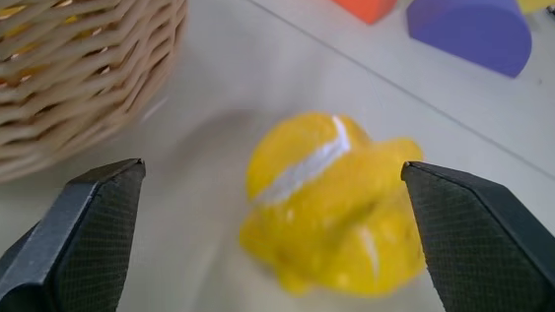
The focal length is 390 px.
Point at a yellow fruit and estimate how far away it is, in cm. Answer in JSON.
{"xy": [330, 224], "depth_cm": 13.3}
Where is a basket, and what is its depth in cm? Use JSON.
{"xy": [54, 18], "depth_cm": 10.6}
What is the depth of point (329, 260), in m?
0.135
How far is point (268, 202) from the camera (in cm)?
14.5
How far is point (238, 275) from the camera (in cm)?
15.5
